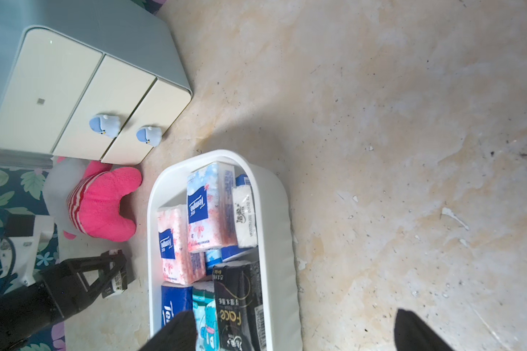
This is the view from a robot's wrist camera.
left or right of the gripper, the black packet at x=236, y=276?
left
With respect to the gripper, is the white storage box at x=169, y=193 located on the left or on the right?
left
After going 40 centimeters forward, am I still short of the white storage box at x=169, y=193? Answer yes or no.
no
How far in front of the tool tip does the black packet at x=236, y=276 sit along the gripper's pointing direction, ignoring sideways offset? I need it in cm. Round it.
8 centimeters
